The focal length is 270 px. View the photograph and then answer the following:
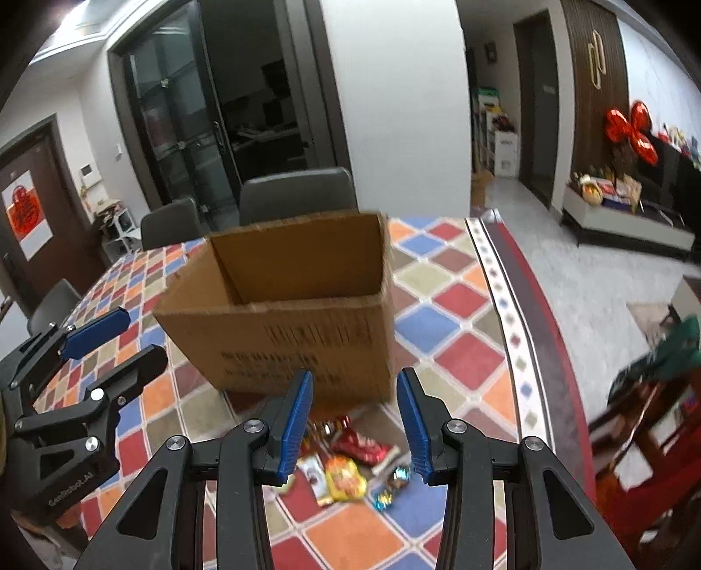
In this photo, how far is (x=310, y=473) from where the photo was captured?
0.722ft

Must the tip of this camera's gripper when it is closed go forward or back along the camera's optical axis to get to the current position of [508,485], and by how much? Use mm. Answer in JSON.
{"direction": "back", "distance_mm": 66}

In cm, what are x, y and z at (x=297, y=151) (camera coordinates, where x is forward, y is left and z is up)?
(296.2, 71.5, 189.3)

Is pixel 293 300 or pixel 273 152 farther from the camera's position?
pixel 273 152

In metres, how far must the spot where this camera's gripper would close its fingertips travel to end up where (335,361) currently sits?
0.096

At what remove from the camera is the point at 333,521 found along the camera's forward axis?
0.617 feet

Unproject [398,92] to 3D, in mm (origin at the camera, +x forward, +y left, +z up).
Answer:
(926, -194, 930)

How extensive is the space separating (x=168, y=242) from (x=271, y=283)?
78.5cm

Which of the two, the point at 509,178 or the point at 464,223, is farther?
the point at 509,178

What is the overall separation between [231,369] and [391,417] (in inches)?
6.92

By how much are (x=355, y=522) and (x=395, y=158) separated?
4.377 ft

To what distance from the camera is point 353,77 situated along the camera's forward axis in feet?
2.947

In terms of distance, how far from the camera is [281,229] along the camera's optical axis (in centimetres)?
30.3

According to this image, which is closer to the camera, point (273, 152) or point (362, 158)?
point (362, 158)

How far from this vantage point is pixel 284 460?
0.069 metres

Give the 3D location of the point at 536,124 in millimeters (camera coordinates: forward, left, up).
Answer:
(1942, -1958, 1918)

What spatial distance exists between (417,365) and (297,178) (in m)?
0.591

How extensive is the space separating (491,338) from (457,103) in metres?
1.148

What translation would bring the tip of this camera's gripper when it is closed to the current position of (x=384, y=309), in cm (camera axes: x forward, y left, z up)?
(5.1, -1.9, 3.1)

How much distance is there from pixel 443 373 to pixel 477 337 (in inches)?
2.80

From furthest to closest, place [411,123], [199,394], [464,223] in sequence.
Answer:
1. [411,123]
2. [464,223]
3. [199,394]

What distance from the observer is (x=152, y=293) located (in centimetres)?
54.4

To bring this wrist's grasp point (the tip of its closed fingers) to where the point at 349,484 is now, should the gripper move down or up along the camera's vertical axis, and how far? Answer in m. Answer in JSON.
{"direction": "down", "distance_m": 0.128}

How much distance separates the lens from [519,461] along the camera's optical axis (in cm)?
6.2

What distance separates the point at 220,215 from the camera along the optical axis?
65.42 inches

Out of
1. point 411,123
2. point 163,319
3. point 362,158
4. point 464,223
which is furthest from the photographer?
point 362,158

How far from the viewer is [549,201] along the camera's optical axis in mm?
2029
